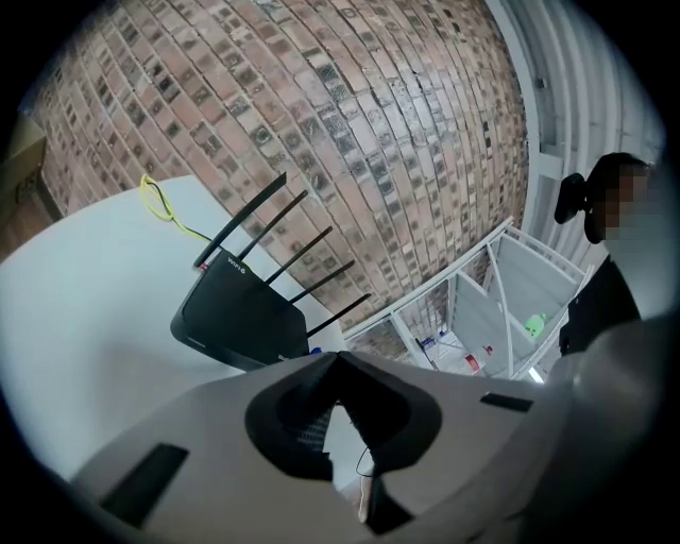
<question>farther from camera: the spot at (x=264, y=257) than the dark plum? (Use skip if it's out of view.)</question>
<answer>skip</answer>
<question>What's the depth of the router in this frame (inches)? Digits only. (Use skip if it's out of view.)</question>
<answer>8.9</answer>
